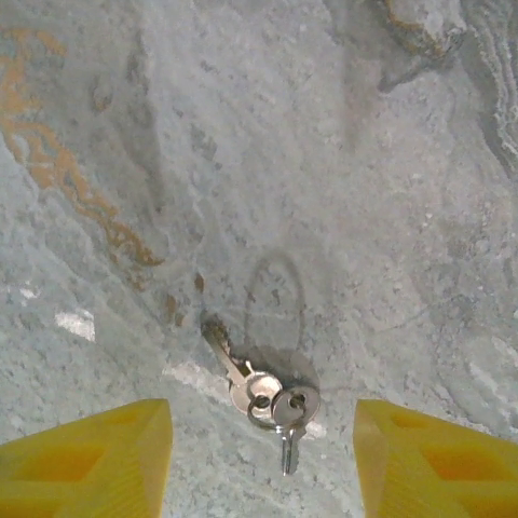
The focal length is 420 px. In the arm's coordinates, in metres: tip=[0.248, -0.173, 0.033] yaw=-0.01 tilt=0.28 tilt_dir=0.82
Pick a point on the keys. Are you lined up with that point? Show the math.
Keys: pixel (269, 398)
Going straight down, the gripper lands at: (240, 371)
Gap right in the picture ≈ 0.008 m
Gap up in the picture ≈ -0.010 m
Picture right, in the arm's axes = (cos(yaw), sin(yaw)) = (cos(-0.01), sin(-0.01)) = (1.000, -0.010)
Picture up, in the arm's axes = (-sin(yaw), cos(yaw)) = (0.010, 1.000)
Move = gap right × picture right + gap up × picture up = 0.008 × (1.000, -0.010) + (-0.010) × (0.010, 1.000) = (0.008, -0.010) m
Target = tip + move = (0.248, -0.173) + (0.008, -0.010) = (0.256, -0.183) m
Distance to move = √(0.008² + (-0.010)²) = 0.013 m
Lined up (within 0.02 m)? 0.013 < 0.02, so yes
